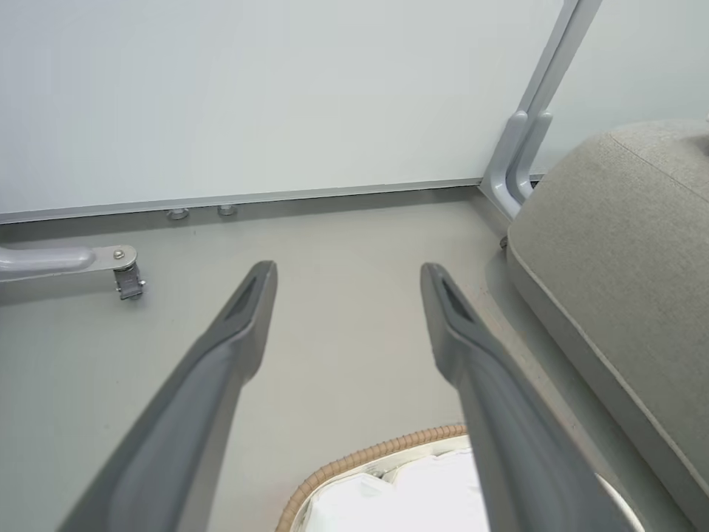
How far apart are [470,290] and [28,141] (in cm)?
74.0

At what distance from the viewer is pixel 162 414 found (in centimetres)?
6.2

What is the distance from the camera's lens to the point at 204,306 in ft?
1.877

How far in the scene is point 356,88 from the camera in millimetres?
573

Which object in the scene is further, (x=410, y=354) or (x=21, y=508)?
(x=410, y=354)

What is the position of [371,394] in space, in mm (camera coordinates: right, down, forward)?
(25, 183, 522)

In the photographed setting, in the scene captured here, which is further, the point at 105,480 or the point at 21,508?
the point at 21,508

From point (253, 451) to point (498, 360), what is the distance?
0.456 meters

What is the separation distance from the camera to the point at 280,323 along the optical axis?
574 millimetres

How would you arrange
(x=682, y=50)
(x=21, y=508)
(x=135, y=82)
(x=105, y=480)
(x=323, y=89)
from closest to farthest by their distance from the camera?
(x=105, y=480), (x=21, y=508), (x=135, y=82), (x=323, y=89), (x=682, y=50)

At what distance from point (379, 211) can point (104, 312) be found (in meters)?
0.548

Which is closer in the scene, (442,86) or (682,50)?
(442,86)

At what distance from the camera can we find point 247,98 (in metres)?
0.527

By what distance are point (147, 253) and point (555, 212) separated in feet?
2.185

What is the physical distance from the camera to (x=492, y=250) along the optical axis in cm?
77.1

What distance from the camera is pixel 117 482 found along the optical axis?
52 millimetres

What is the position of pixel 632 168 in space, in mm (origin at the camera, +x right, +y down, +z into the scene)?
(338, -118, 439)

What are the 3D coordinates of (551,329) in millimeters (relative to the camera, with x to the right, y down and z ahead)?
(308, 99, 576)

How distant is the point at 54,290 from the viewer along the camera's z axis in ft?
1.785

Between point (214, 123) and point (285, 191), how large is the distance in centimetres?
17.8

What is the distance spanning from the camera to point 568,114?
30.30 inches

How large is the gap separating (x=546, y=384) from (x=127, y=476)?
64.0 cm

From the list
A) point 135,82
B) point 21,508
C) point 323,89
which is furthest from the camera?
point 323,89
